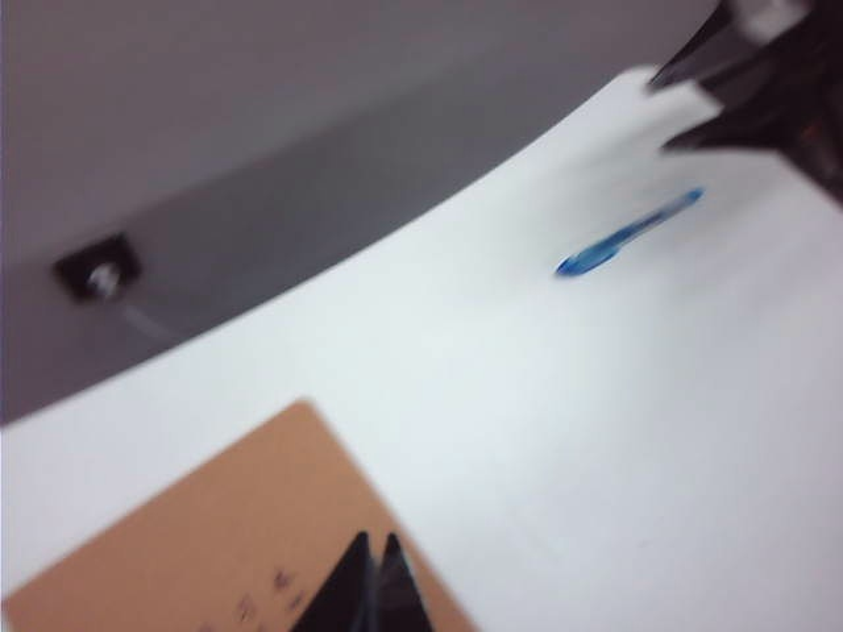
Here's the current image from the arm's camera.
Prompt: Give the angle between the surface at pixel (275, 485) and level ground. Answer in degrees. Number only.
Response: 1

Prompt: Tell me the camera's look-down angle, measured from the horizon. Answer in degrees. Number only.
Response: 61

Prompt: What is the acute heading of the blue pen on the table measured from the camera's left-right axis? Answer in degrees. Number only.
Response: 33

